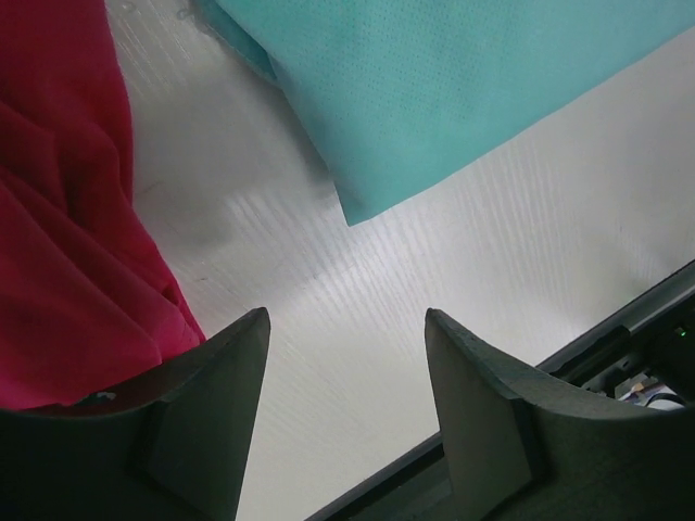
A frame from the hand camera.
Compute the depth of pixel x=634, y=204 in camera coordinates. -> 0.258 m
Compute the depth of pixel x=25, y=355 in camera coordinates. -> 0.108 m
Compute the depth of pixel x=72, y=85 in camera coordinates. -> 0.109 m
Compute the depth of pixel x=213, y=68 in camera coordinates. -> 0.133 m
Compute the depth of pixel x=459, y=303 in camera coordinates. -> 0.246 m
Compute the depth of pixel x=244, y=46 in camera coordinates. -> 0.117 m
